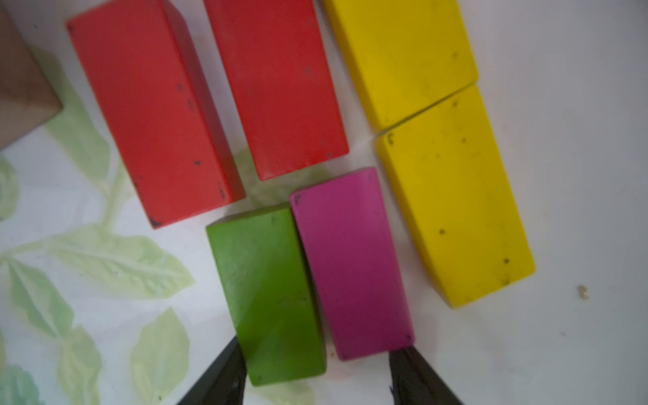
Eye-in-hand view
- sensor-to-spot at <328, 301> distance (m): 0.077
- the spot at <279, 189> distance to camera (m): 0.088
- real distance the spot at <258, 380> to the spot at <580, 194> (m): 0.136
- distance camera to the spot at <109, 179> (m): 0.090
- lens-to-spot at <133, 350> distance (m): 0.104
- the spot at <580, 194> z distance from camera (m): 0.084
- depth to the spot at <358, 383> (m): 0.103
